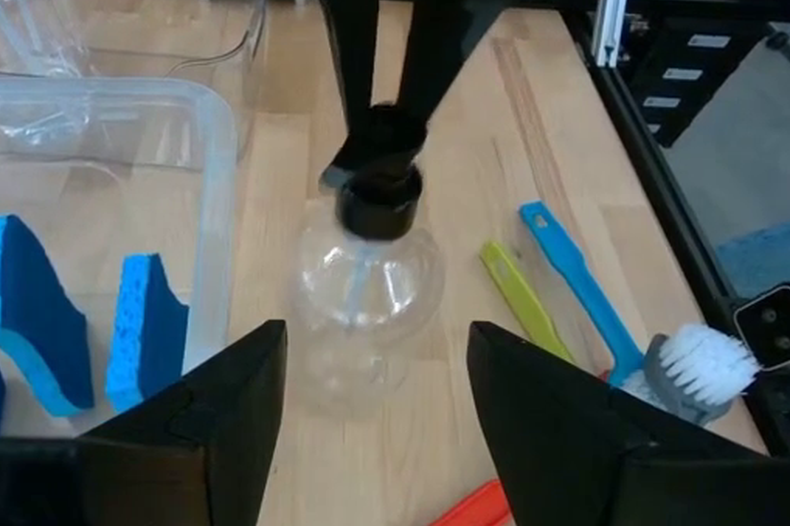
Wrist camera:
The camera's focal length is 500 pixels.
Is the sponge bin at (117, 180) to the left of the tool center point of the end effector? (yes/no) yes
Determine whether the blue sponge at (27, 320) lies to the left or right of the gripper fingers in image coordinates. left
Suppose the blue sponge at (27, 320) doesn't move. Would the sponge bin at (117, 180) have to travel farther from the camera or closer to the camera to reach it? closer
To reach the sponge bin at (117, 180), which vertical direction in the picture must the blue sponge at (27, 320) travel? up
